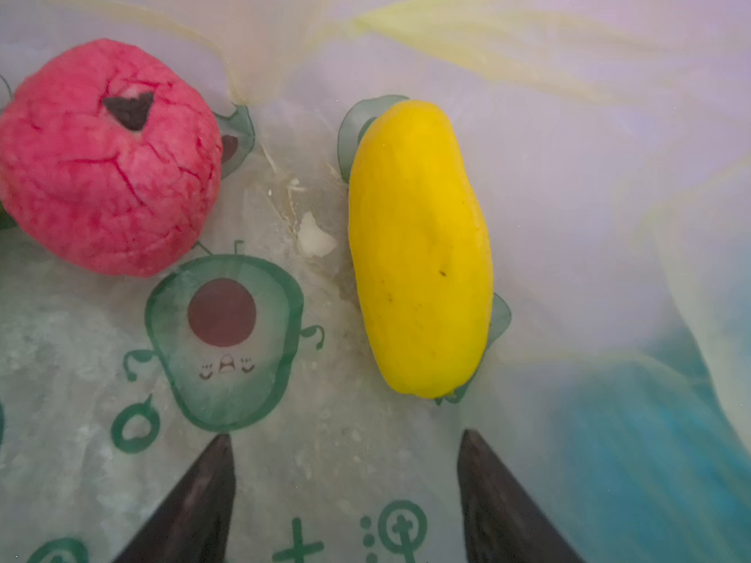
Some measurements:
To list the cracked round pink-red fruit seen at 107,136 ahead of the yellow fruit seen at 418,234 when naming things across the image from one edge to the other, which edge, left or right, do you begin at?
left
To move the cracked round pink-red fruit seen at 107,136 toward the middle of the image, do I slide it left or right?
right
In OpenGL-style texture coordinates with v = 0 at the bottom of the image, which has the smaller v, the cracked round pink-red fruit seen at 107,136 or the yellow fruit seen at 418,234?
the yellow fruit
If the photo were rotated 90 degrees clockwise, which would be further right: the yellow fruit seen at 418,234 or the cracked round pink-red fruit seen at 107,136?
the cracked round pink-red fruit
